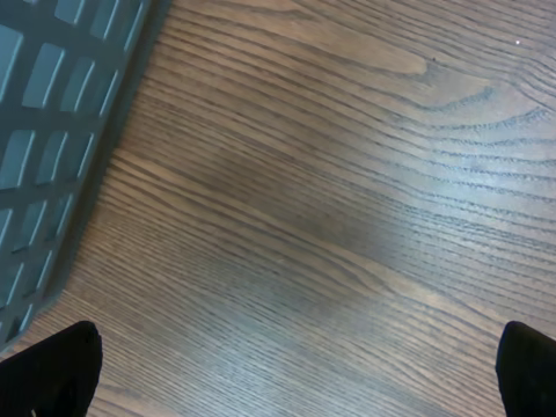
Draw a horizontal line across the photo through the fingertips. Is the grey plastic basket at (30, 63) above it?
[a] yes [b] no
[a] yes
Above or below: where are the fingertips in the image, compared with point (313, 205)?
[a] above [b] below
[b] below
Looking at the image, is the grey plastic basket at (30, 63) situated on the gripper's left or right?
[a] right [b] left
[b] left
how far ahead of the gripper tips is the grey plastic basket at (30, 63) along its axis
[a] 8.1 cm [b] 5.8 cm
[a] 8.1 cm
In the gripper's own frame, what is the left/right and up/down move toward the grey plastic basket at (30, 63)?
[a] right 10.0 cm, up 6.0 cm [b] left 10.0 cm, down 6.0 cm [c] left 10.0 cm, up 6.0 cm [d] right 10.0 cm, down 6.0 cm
[c] left 10.0 cm, up 6.0 cm
